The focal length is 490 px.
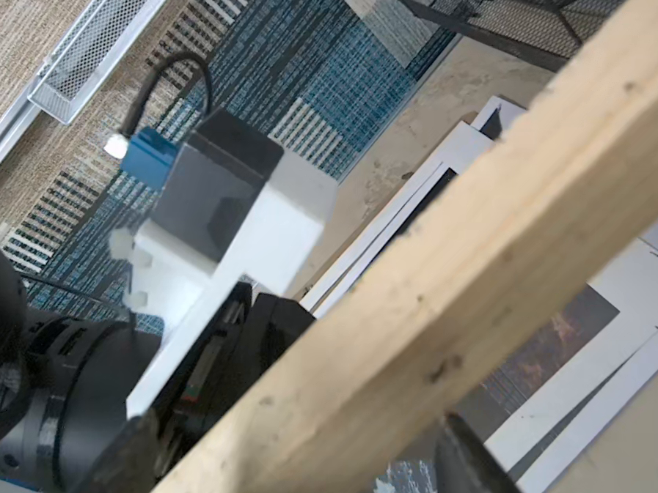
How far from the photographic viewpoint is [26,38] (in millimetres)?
562

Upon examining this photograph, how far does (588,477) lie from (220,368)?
30.5 cm

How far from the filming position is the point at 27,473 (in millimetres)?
177

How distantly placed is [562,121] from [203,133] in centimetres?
8.8

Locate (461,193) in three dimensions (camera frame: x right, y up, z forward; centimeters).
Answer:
(2.3, 0.9, 9.0)

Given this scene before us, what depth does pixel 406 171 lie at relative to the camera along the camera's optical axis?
0.64 metres

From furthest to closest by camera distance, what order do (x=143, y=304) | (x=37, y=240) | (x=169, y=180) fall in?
(x=37, y=240), (x=143, y=304), (x=169, y=180)

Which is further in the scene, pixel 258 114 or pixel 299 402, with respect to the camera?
pixel 258 114

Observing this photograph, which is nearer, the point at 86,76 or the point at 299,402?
the point at 299,402

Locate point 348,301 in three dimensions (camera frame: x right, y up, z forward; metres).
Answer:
(0.003, -0.009, 0.098)

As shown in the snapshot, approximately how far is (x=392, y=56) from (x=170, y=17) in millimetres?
340

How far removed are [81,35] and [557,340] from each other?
0.54 metres

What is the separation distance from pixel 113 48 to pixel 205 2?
157mm

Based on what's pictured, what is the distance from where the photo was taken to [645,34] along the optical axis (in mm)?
79

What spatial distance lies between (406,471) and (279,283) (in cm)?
37.4

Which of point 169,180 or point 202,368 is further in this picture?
point 202,368

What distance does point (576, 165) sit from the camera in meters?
0.08

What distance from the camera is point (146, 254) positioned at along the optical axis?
0.509 ft

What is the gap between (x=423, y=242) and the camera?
0.302ft

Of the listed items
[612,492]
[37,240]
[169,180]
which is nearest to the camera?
[169,180]

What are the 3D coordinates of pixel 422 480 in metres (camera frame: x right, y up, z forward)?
(0.074, -0.177, 0.449)

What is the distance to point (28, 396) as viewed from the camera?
0.573ft

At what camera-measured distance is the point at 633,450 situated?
361 mm
